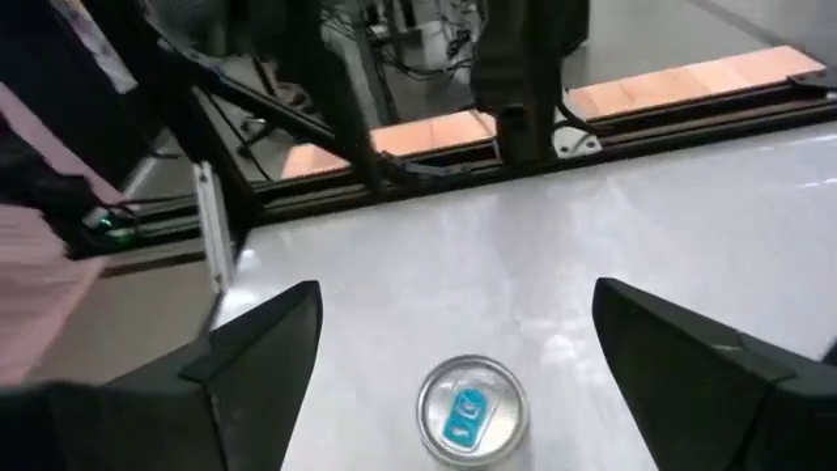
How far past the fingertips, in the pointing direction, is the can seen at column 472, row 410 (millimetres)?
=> Estimated 54 mm.
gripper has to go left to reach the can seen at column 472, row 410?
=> no
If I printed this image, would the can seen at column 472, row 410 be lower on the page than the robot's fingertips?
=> Yes.
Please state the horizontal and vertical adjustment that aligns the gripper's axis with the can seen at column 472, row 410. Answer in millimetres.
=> The gripper should go 15 mm to the right and 84 mm down.
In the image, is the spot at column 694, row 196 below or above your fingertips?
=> In the image, the spot at column 694, row 196 is above the fingertips.
